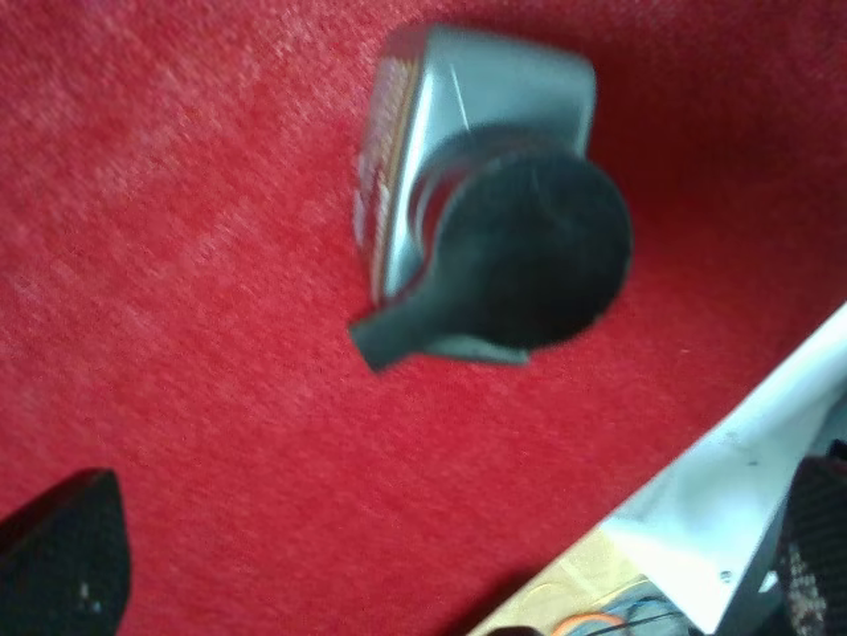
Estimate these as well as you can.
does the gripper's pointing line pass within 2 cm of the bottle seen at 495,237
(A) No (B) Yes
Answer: A
